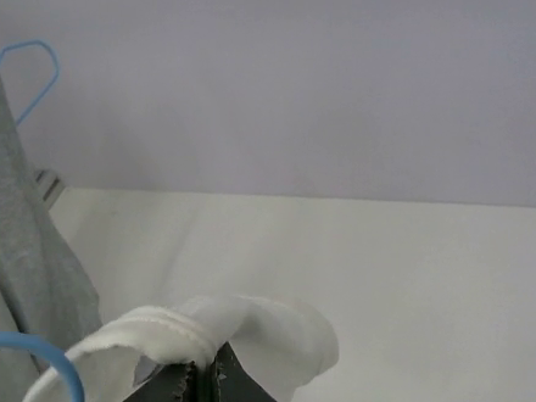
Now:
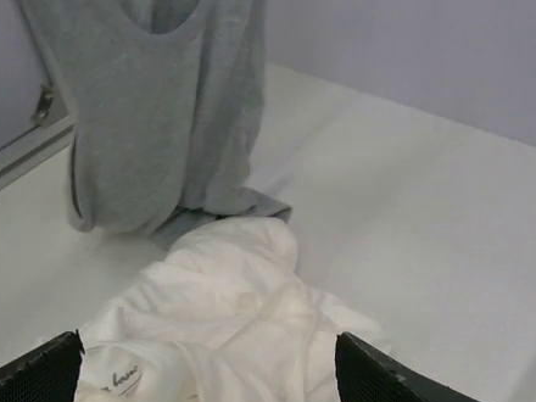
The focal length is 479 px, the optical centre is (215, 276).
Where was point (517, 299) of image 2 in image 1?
[406, 387]
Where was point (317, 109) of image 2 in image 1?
[172, 227]
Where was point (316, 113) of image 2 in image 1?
[172, 233]
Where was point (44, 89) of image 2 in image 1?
out of view
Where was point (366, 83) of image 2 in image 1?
[208, 183]
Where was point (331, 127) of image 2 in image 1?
[190, 244]
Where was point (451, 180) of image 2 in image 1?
[314, 267]
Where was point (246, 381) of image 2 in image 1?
out of view
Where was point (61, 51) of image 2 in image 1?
out of view
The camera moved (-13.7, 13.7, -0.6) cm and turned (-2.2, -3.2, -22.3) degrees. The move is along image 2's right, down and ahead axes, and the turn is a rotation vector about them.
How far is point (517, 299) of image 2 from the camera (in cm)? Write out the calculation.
Match in image 1: (406, 387)
Lens distortion: small
Without the rotation = (406, 387) rotated by (2.2, 3.2, 22.3) degrees = (381, 440)
Disparity in y = 440 - 299 = 141 px
Pixels from centre = 440 - 276 = 164 px
Depth = (focal length * move down - pixels from centre * move ahead) / disparity = (479 * 13.7 - 164 * (-0.6)) / 141 = (6562.3 - (-98.4)) / 141 = 6660.7 / 141 = 47.2 cm
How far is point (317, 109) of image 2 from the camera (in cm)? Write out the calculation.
Match in image 1: (172, 227)
Lens distortion: small
Without the rotation = (172, 227) rotated by (2.2, 3.2, 22.3) degrees = (223, 201)
Disparity in x = 223 - 317 = -94 px
Pixels from centre = 223 - 215 = 8 px
Depth = (focal length * move right - pixels from centre * move ahead) / disparity = (479 * (-13.7) - 8 * (-0.6)) / (-94) = (-6562.3 - (-4.8)) / (-94) = -6557.5 / (-94) = 69.8 cm
